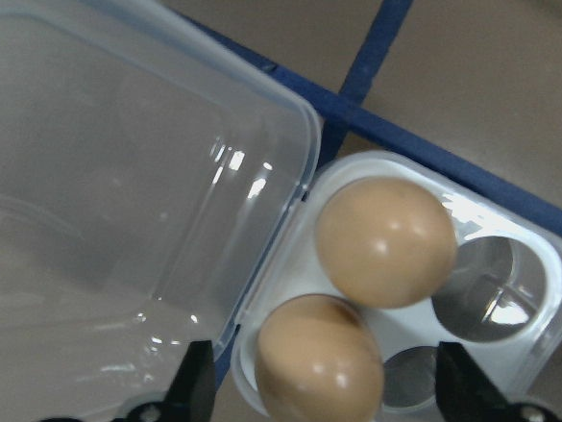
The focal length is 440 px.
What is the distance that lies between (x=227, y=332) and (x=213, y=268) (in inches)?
1.05

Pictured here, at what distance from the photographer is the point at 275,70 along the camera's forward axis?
16.7 centimetres

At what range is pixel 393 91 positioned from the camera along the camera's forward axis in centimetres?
16.9

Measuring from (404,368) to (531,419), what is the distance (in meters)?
0.080

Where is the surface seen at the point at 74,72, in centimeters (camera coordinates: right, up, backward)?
(-7.7, 5.1, -16.5)

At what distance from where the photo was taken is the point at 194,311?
0.183 m

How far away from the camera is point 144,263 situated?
0.179 metres

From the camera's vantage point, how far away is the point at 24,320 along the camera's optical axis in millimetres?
183

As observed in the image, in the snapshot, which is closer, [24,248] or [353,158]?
[353,158]

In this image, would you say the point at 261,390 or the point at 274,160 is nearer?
the point at 261,390

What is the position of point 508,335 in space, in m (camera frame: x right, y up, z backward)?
(0.083, -0.045, -0.161)

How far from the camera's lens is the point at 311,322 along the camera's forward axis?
0.138 meters

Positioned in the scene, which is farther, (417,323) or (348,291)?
(417,323)

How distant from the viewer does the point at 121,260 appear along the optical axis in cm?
17.8

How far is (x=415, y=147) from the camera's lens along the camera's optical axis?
17.3cm

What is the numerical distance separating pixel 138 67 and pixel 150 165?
3.6cm

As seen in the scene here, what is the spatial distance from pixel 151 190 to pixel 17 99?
0.195 feet
